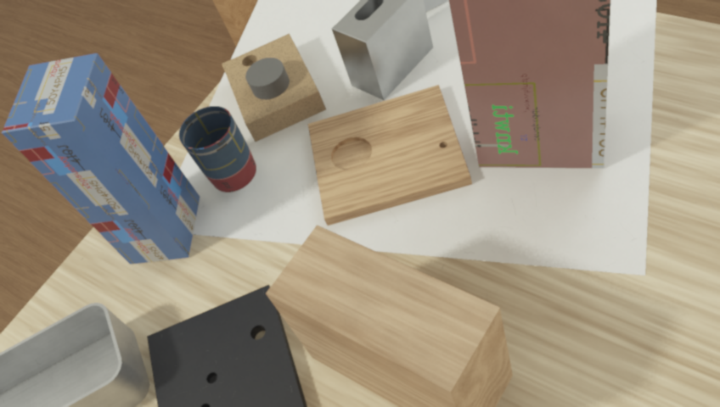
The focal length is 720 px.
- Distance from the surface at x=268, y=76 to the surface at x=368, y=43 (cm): 9.5
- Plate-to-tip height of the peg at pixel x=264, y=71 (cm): 1.7
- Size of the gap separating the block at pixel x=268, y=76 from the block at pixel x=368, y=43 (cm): 2.9
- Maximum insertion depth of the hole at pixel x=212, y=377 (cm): 0.5
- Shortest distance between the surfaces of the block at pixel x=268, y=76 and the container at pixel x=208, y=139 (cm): 1.3
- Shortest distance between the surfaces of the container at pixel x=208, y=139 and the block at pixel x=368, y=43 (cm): 10.6
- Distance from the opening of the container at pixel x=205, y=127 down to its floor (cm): 5.6
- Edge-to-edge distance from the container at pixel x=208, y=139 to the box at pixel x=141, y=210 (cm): 1.2
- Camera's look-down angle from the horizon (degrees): 52
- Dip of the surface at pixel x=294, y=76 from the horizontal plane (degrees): 1
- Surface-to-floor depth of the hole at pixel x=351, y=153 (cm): 0.4
